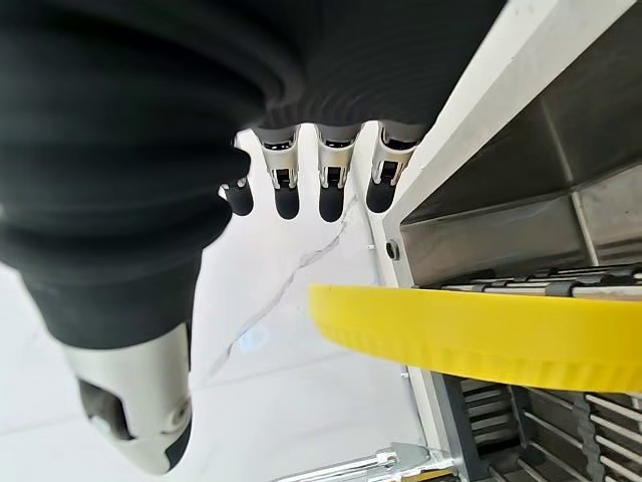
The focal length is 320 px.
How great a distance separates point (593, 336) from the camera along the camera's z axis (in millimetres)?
118

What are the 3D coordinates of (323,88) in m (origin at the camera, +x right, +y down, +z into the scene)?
(0.004, -0.038, 0.072)

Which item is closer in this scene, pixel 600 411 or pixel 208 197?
pixel 208 197

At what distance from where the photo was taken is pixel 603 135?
185 mm

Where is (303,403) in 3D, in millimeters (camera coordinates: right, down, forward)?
(-4, 233, 509)

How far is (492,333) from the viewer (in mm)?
133

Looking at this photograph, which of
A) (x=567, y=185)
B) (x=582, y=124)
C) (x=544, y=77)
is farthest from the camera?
(x=567, y=185)

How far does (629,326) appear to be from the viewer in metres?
0.117

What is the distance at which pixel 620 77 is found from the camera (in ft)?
0.433

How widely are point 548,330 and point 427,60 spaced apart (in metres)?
0.114

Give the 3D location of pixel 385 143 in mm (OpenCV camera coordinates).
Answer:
(33, -48, 133)

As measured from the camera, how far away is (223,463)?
505 millimetres

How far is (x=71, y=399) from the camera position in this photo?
51.3 centimetres

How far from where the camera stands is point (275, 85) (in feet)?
0.201

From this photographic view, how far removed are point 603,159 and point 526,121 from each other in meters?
0.123

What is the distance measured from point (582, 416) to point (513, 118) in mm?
250

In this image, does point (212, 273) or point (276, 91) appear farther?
point (212, 273)

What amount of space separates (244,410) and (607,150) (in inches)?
20.89

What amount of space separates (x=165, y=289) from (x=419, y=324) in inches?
4.66

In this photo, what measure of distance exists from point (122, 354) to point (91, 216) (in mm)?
29

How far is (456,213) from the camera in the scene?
342mm

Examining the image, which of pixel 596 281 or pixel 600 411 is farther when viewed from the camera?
pixel 600 411

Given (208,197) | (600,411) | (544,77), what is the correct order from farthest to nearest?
(600,411) > (544,77) > (208,197)
